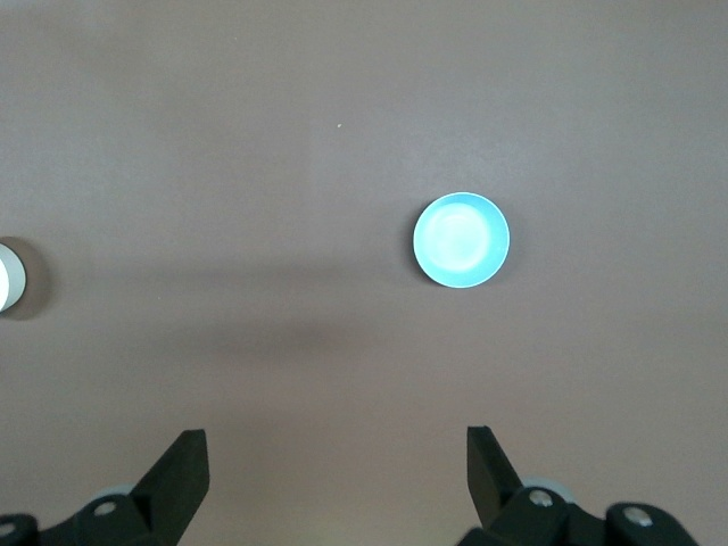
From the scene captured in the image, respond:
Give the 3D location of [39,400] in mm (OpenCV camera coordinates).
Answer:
(-489, 188, 650)

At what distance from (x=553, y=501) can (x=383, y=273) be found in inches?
19.90

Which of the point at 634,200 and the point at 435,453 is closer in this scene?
the point at 634,200

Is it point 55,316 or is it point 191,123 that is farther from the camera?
point 55,316

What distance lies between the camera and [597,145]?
0.569 metres

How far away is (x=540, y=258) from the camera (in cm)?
59.4

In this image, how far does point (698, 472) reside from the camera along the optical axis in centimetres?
63.5

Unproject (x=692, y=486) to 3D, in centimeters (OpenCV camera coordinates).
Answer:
(47.6, 30.9, 63.8)

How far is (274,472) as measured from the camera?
65.6cm

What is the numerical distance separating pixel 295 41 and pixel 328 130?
0.118 m

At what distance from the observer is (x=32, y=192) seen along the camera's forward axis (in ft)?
1.974

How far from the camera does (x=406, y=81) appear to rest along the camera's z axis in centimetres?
56.5

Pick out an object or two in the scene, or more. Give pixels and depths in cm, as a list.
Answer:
- blue bowl [460, 239]: 58.7 cm

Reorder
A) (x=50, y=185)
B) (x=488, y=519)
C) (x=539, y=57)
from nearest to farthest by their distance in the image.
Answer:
(x=488, y=519)
(x=539, y=57)
(x=50, y=185)

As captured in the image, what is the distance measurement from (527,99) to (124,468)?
781mm

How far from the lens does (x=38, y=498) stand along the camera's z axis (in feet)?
2.213

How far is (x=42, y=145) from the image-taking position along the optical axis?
591 mm

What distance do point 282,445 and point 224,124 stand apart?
1.512 ft
